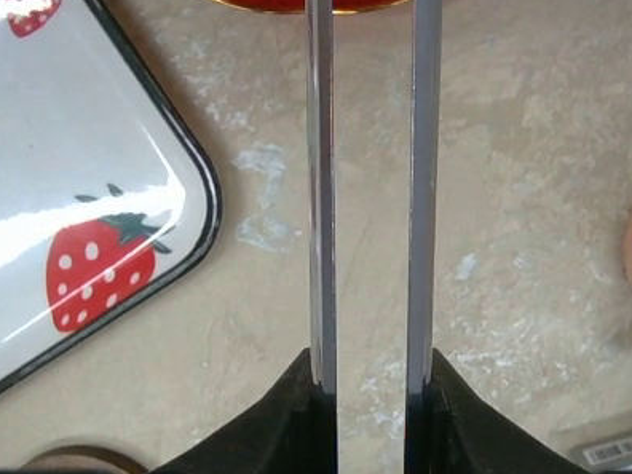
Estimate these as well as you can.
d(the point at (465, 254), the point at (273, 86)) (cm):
13.5
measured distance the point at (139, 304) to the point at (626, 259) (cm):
27.0
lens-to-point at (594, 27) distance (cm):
31.7
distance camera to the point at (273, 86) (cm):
33.7
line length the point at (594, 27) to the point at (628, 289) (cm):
14.1
